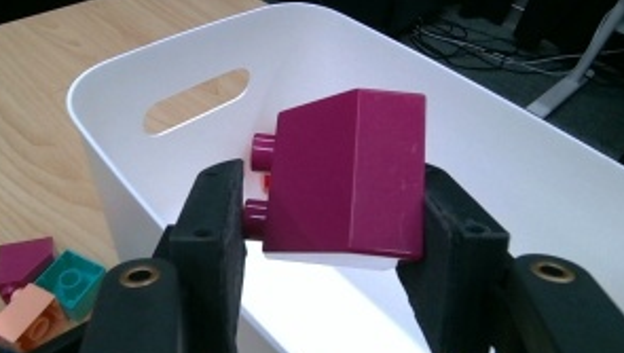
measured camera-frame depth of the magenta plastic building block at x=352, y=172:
8.7 centimetres
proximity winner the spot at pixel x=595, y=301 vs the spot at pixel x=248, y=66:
the spot at pixel x=595, y=301
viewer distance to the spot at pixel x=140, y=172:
27.8 centimetres
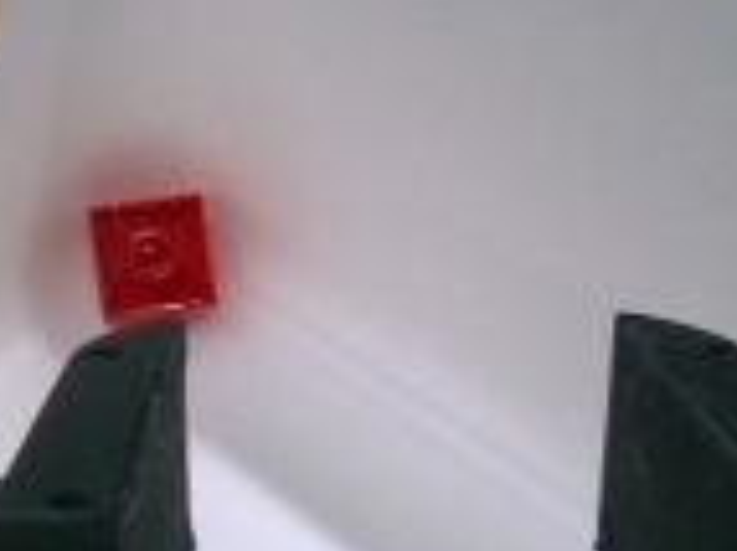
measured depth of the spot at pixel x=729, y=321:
23.4 centimetres
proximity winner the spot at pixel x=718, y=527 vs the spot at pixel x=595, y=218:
the spot at pixel x=718, y=527
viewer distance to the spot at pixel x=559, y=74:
22.7 centimetres
